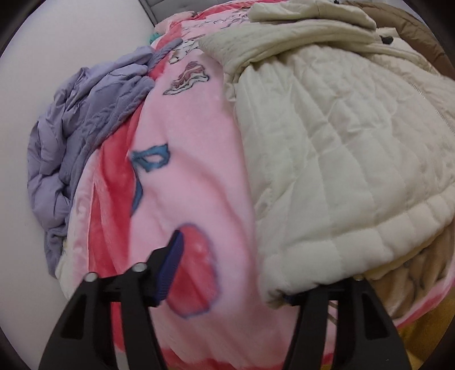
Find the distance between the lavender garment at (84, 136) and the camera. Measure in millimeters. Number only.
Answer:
262
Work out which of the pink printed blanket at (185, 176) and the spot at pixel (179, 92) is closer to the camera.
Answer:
pink printed blanket at (185, 176)
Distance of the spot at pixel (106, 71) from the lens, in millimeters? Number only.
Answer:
300
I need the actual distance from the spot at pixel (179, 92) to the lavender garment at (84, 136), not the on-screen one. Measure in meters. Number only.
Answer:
0.217
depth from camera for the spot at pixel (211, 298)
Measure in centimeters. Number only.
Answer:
12.3
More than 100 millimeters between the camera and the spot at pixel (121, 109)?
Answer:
Yes.
